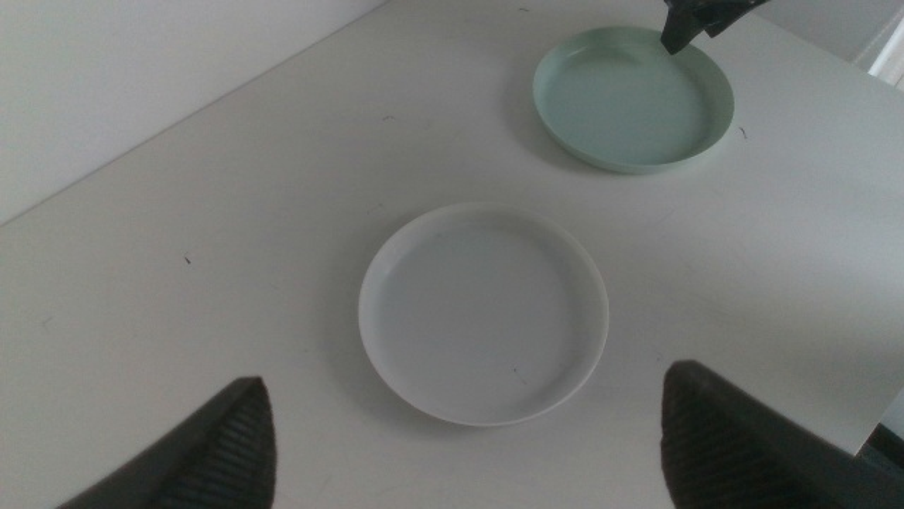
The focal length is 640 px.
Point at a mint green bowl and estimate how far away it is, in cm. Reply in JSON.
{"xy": [636, 103], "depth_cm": 65.8}
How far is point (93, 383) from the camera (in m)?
0.484
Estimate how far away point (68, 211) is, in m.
0.573
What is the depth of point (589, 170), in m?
0.609
